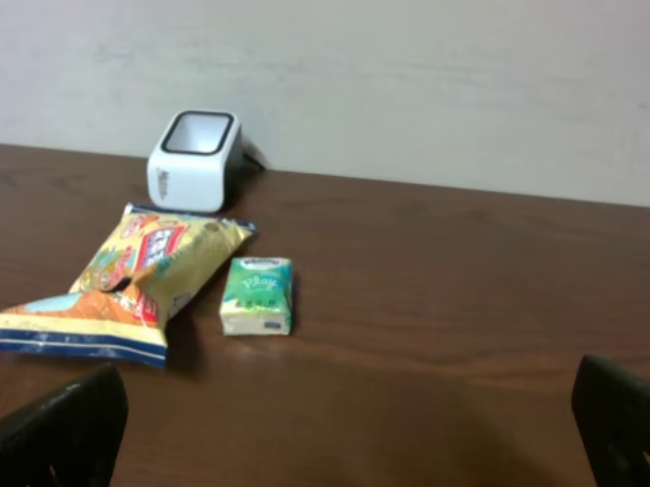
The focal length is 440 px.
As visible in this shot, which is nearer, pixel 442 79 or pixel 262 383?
pixel 262 383

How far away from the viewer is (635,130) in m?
0.516

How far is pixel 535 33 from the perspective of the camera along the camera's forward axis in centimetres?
48.4

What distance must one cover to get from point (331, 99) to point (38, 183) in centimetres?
39.1

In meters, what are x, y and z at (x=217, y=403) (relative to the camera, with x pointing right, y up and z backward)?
(-0.071, -0.106, -0.293)

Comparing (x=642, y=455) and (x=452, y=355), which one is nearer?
(x=642, y=455)

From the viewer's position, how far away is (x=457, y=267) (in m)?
0.432

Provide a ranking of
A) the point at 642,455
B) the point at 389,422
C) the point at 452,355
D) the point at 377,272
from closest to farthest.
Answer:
the point at 642,455, the point at 389,422, the point at 452,355, the point at 377,272

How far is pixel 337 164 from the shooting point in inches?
23.87

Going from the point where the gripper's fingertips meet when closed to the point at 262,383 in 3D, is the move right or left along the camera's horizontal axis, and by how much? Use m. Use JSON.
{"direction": "left", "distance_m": 0.047}

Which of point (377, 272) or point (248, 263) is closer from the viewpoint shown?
point (248, 263)

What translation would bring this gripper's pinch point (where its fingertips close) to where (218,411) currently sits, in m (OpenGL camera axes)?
(-0.072, -0.075, -0.193)

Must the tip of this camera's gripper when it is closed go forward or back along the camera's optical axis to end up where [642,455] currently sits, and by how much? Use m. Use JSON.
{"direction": "back", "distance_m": 0.018}

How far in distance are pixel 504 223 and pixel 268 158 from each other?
32.5cm

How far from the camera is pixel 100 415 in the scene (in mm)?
84

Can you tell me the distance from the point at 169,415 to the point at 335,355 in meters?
0.120

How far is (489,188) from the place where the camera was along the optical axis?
58.6cm

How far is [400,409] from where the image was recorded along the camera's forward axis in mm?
291

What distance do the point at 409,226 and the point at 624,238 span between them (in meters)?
0.247

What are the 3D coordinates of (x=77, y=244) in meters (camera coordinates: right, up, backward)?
(-0.251, -0.001, -0.454)

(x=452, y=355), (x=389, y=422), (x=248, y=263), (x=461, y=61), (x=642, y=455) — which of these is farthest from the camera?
(x=461, y=61)

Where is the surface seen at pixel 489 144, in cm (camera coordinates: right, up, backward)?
(21.2, 12.8, -55.5)

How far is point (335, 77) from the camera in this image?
0.548 metres

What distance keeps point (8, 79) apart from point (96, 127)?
0.133 m

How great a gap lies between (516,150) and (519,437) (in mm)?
390

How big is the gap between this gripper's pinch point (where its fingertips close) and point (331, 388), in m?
0.220

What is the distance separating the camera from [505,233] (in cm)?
49.2
